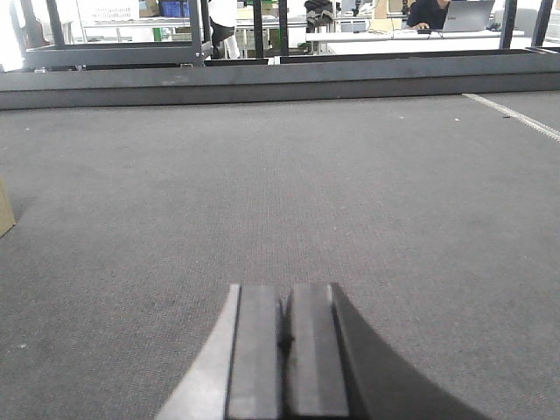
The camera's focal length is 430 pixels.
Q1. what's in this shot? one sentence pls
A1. A dark gripper hovers over a wide, mostly empty grey surface with a dark rail along its far side, and white tables and a person are in the background.

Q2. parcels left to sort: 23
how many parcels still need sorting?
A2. 23 parcels

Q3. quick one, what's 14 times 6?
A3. 84

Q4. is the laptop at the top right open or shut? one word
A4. Open

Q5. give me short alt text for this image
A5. Black gripper fingers above a bare grey surface in an indoor workspace.

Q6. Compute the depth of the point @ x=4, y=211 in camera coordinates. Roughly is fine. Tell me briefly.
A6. Roughly 47 cm.

